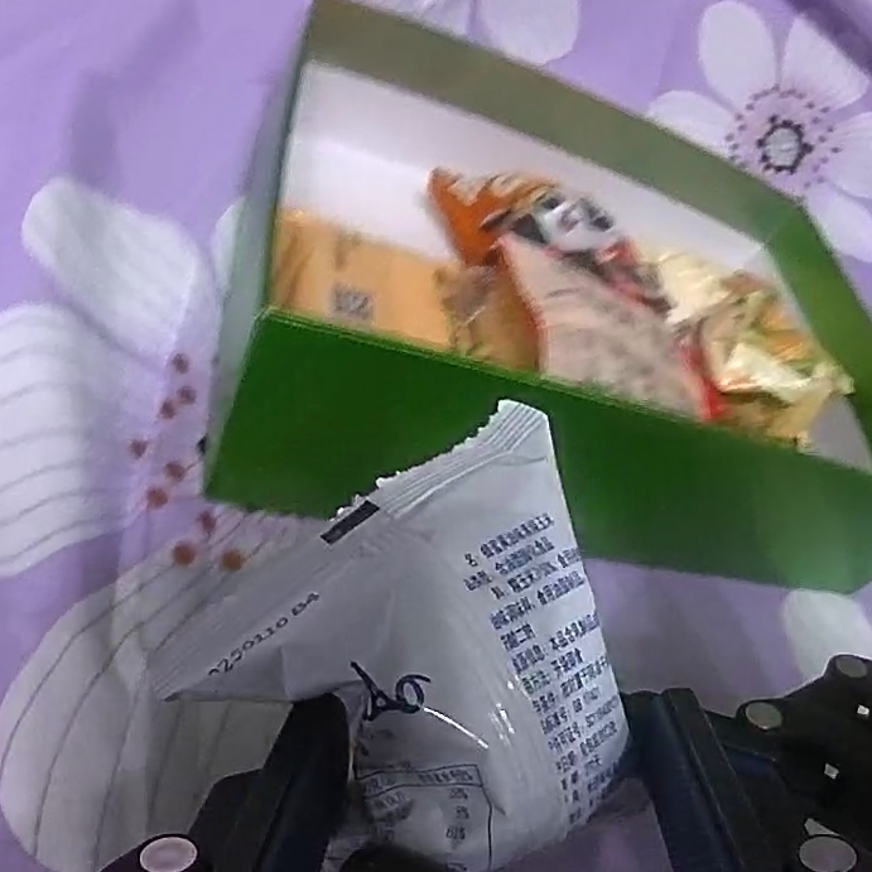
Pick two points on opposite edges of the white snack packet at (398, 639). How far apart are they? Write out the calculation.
Actual span ≈ 5.6 cm
Edge pixels: (331, 521), (523, 856)
Span in the image = sqrt((523 - 331)^2 + (856 - 521)^2) = 386 px
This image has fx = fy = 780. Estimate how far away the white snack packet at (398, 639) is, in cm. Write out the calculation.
Distance from the camera = focal length * actual span / span in the image = 780 * 5.6 / 386 = 11.3 cm
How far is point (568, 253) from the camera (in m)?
0.265
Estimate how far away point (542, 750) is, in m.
0.104
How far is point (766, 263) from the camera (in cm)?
38.4
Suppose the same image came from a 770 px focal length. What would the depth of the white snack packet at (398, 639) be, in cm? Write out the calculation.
Distance from the camera = focal length * actual span / span in the image = 770 * 5.6 / 386 = 11.2 cm
